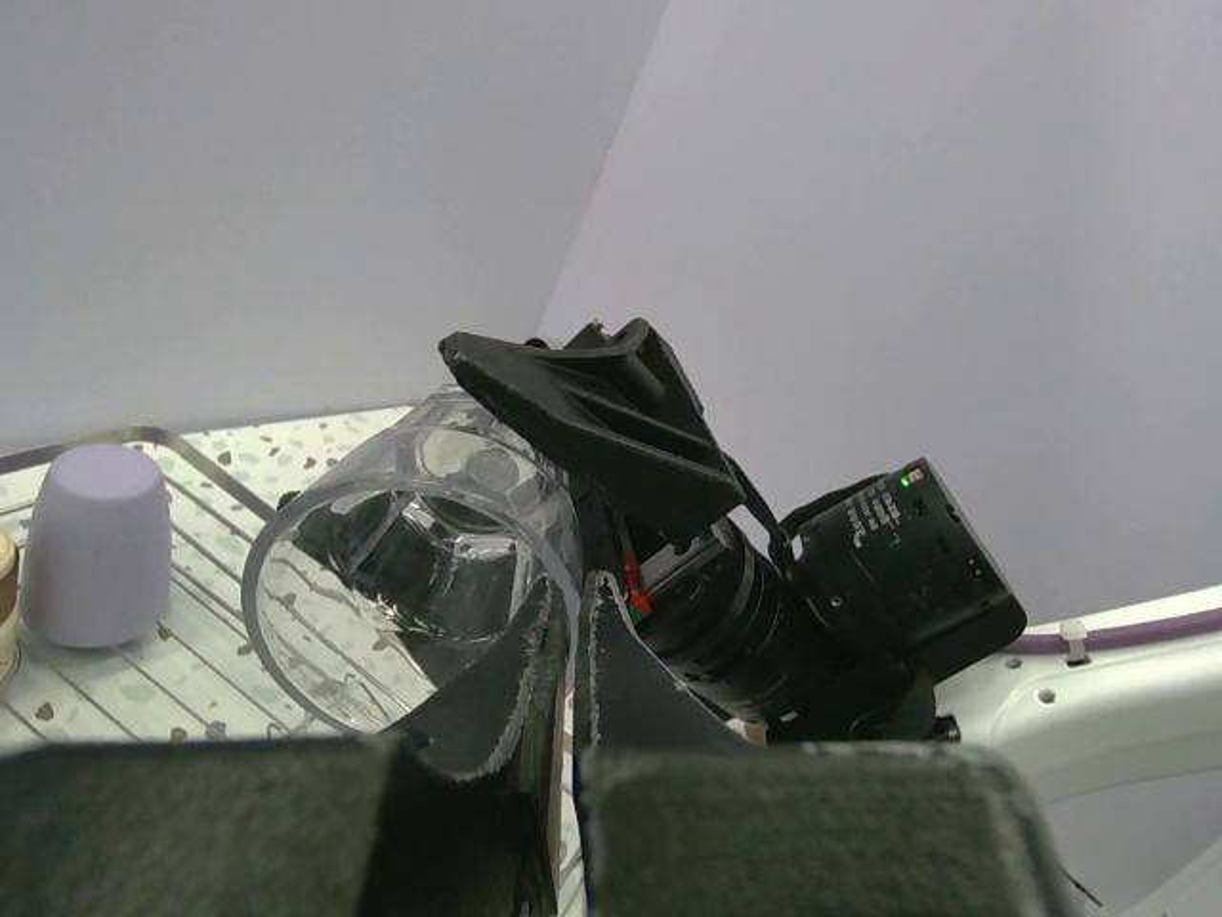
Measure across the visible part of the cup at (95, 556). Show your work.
True size ≈ 12.2 cm
Endpoints: (95, 446), (95, 646)
Apparent size = 646 - 446 = 200 px
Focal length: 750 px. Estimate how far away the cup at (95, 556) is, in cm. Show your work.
Distance = focal length * true size / apparent size = 750 * 12.2 / 200 = 45.8 cm
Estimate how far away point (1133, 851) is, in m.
0.643
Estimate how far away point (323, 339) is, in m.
0.733
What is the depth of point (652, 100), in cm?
81.9
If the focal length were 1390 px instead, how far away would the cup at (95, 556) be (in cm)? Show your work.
Distance = focal length * true size / apparent size = 1390 * 12.2 / 200 = 84.8 cm
